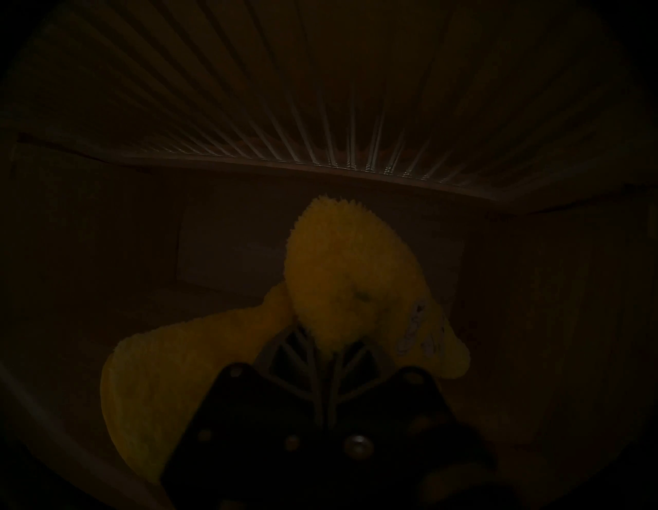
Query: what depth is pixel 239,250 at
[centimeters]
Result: It's about 31.4 centimeters away.
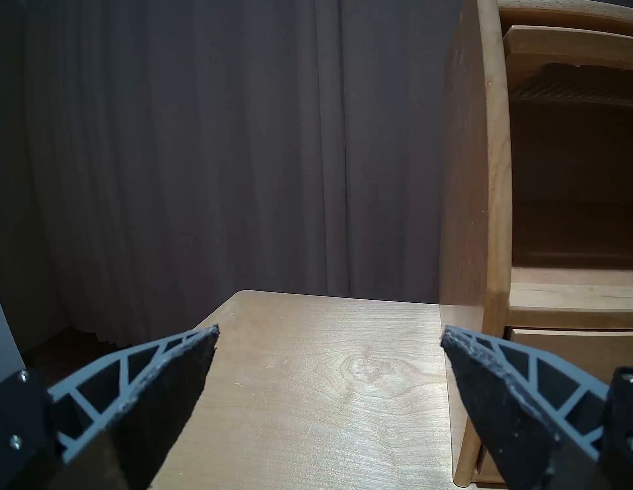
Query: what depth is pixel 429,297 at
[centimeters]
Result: It's about 107.9 centimeters away.
